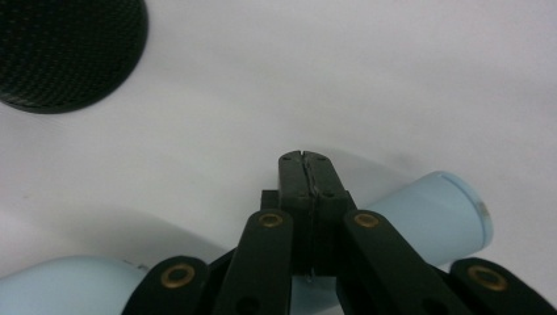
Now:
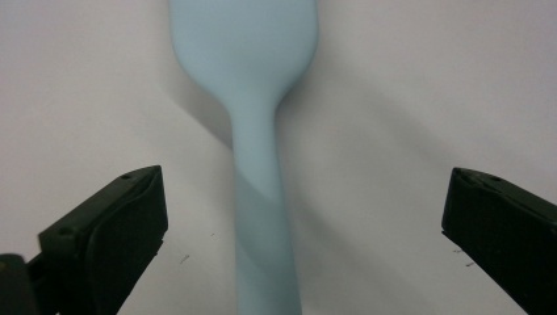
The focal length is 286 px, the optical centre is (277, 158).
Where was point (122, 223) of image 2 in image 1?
on the gripper
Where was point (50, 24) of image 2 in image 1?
out of view
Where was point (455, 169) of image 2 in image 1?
on the gripper
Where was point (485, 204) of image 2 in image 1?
on the gripper
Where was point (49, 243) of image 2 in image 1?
on the gripper
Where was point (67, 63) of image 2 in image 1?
out of view
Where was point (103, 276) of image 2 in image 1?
on the gripper
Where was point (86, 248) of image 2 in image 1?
on the gripper
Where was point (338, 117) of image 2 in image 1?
out of view
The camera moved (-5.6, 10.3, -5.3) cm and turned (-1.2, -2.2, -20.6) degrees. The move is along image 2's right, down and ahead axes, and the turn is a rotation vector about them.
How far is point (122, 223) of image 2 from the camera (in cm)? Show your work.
Match in image 1: it moves with the camera, so can't triangulate
Depth by eye ≈ 6.7 cm
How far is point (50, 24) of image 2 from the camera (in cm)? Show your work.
Match in image 1: out of view, so can't triangulate
Depth by eye ≈ 17.2 cm
